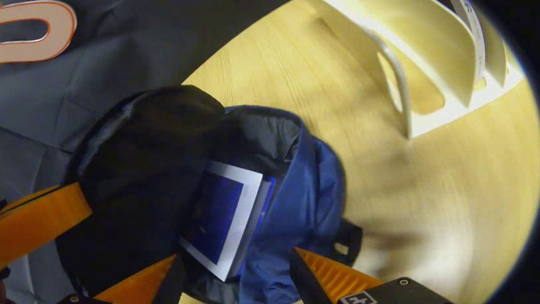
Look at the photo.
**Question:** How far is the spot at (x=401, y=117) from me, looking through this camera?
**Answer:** approx. 220 mm

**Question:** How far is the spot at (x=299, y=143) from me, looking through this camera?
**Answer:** approx. 219 mm

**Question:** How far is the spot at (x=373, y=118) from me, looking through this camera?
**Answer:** approx. 239 mm

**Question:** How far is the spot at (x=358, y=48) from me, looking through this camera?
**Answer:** approx. 269 mm

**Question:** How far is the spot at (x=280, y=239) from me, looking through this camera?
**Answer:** approx. 207 mm

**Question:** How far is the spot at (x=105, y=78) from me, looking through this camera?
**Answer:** approx. 435 mm

